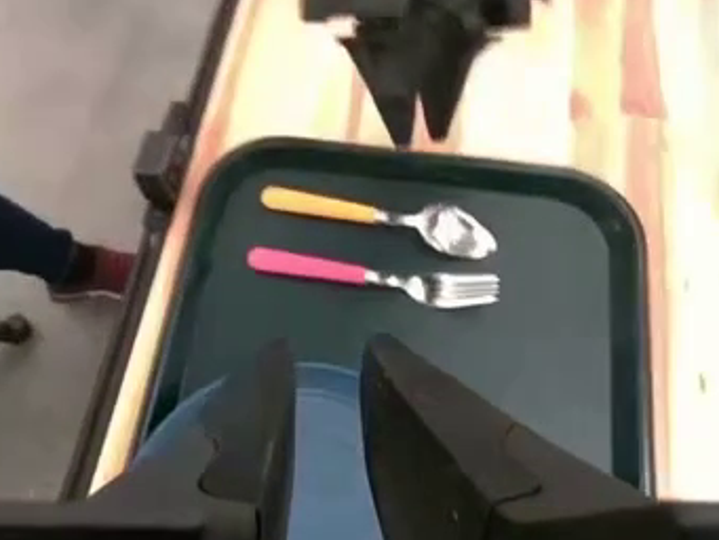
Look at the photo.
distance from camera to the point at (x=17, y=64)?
170.5 cm
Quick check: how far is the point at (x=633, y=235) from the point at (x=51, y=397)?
117.5 cm
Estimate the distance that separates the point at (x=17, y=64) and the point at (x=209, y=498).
195.9 cm
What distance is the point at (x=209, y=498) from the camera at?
5.9 cm
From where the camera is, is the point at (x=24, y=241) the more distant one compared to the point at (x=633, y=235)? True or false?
true
